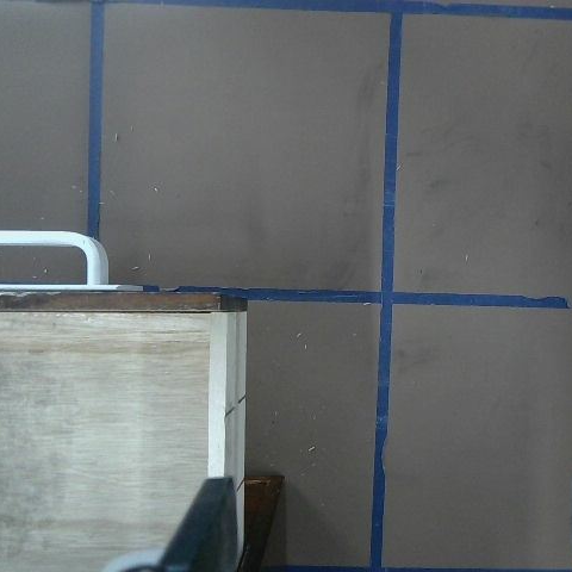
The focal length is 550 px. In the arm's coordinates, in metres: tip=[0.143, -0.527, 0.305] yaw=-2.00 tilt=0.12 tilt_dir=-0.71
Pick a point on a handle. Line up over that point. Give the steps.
Handle: pixel (95, 253)
Going straight down, the gripper lands at: (364, 359)
Error right in the image ≈ -0.155 m
Error up in the image ≈ 0.082 m
Image right, in the arm's axes = (cos(yaw), sin(yaw)) = (cos(-2.00), sin(-2.00)) = (-0.416, -0.909)
Image up, in the arm's axes = (-sin(yaw), cos(yaw)) = (0.909, -0.416)
Move = error right · image right + error up · image up = -0.155 · (-0.416, -0.909) + 0.082 · (0.909, -0.416) = (0.139, 0.107) m
New position = tip + move = (0.143, -0.527) + (0.139, 0.107) = (0.282, -0.420) m
Length of the move = √(0.139² + 0.107²) = 0.175 m
Lined up before moving (within 0.02 m)? 0.175 ≥ 0.02, so no
